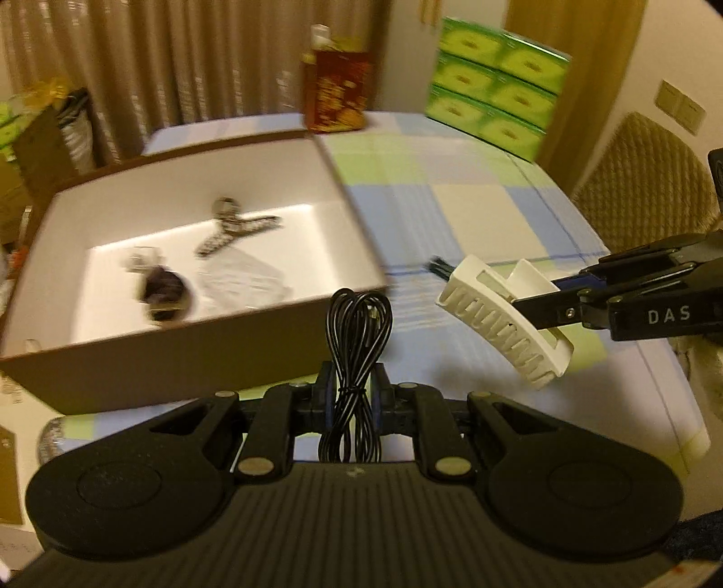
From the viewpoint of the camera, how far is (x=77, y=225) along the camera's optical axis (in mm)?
328

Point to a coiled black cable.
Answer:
[357, 344]

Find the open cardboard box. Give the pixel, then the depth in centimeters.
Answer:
[181, 344], 20.4 centimeters

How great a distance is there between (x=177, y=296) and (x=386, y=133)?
19.87 inches

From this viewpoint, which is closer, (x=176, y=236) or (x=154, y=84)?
(x=176, y=236)

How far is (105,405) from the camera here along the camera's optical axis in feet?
0.773

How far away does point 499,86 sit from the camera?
543mm

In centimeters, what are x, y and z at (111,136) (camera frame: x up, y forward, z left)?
(71.8, 117.3, 116.1)

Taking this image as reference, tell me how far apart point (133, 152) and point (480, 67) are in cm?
156.4

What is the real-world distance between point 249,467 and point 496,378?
0.312 metres

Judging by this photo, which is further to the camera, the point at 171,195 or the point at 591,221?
the point at 591,221

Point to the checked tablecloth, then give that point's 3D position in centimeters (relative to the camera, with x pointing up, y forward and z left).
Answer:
[475, 199], at (14.1, 50.4, -19.3)

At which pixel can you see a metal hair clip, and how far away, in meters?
[235, 226], 0.396 meters

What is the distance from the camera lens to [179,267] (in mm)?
366

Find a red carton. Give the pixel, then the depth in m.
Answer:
(337, 95), 0.527 m

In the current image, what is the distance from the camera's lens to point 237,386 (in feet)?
0.904

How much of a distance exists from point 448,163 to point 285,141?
327 millimetres

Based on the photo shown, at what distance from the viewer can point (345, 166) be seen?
1.719 ft

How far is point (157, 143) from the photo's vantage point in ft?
1.806

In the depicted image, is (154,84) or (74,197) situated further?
(154,84)

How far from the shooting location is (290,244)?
0.404 m

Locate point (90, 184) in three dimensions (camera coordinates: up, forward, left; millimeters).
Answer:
(124, 299, 320)

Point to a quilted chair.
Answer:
(642, 186)
